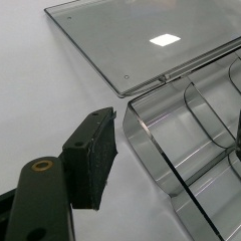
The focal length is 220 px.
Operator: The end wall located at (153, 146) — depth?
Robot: It's about 12.3 centimetres away.
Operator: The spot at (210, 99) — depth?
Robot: It's about 18.7 centimetres away.
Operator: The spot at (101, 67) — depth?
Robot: It's about 18.7 centimetres away.
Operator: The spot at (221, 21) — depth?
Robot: It's about 23.0 centimetres away.
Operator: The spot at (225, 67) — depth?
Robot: It's about 20.1 centimetres away.
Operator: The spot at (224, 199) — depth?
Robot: It's about 15.5 centimetres away.
